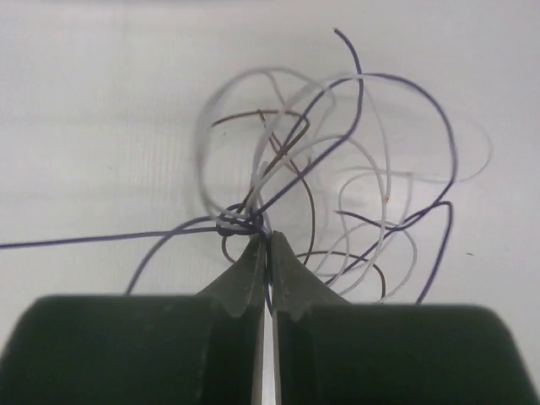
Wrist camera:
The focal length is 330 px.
1. please estimate depth for pixel (267,148)
About 280 mm
2. Pixel (351,214) is how far from the camera?
About 280 mm
3. I'm wondering how far pixel (521,91) is from pixel (434,275).
About 167 mm
4. How far does pixel (521,91) lie from the point of view of this shot?
About 272 mm
5. How far back from the lens is pixel (434,275)?
About 279 mm
6. Please report the distance between the lens and pixel (315,116).
About 278 mm
7. depth from camera for pixel (488,101)
About 273 mm
